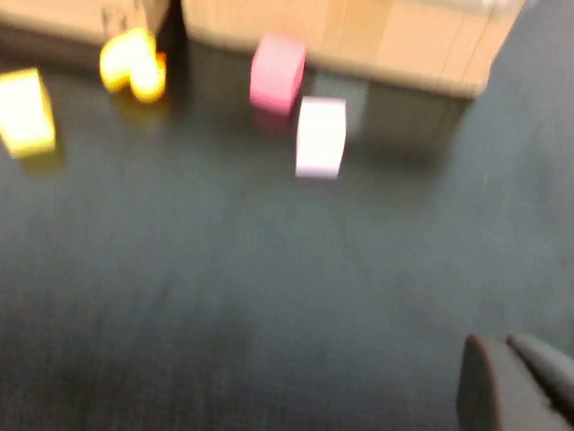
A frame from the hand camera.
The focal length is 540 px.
Prompt: For this image, is pixel (27, 312) less than 20 inches away from the camera? Reply YES or NO.
Response: YES

Prompt: depth from camera for pixel (421, 317)
[inches]
Response: about 16.0 inches

Prompt: Depth-wise, pixel (86, 158) or pixel (439, 382): which comes first?
Response: pixel (439, 382)

